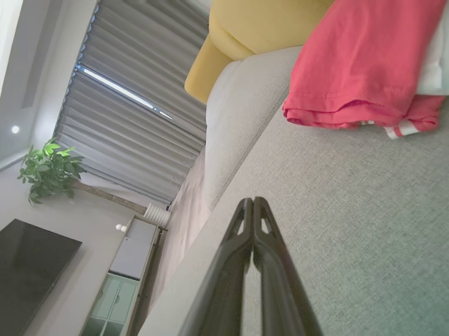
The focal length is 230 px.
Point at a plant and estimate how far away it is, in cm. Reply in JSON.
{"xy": [51, 168], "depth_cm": 278.0}
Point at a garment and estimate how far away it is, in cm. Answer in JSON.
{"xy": [357, 66], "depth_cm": 17.0}
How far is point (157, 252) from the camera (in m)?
3.08
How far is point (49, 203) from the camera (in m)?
2.81
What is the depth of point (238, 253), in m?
0.07
